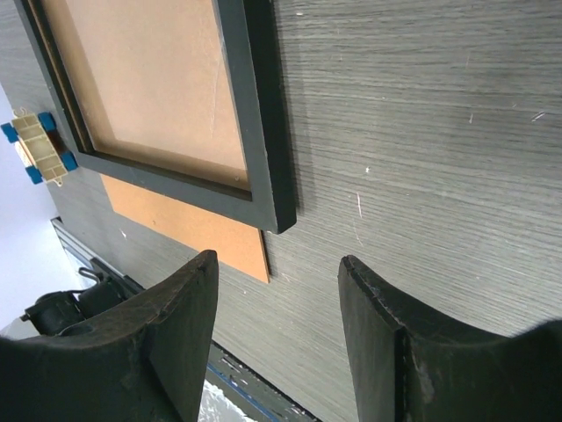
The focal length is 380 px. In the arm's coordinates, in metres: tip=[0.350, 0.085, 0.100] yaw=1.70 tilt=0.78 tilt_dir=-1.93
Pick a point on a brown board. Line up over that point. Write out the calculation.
Brown board: pixel (205, 230)
Going straight down, the gripper lands at: (389, 184)
Gap right in the image ≈ -0.181 m
Gap up in the image ≈ -0.110 m
Image right, in the arm's axes = (cos(yaw), sin(yaw)) = (cos(1.70), sin(1.70)) = (-0.129, 0.992)
Image up, in the arm's axes = (-sin(yaw), cos(yaw)) = (-0.992, -0.129)
Move = gap right * image right + gap up * image up = -0.181 * (-0.129, 0.992) + (-0.110) * (-0.992, -0.129) = (0.132, -0.165) m
New position = tip + move = (0.350, 0.085) + (0.132, -0.165) = (0.482, -0.080) m
Length of the move = sqrt(0.132^2 + (-0.165)^2) = 0.211 m
Lined up before moving (within 0.02 m)? 0.211 >= 0.02, so no
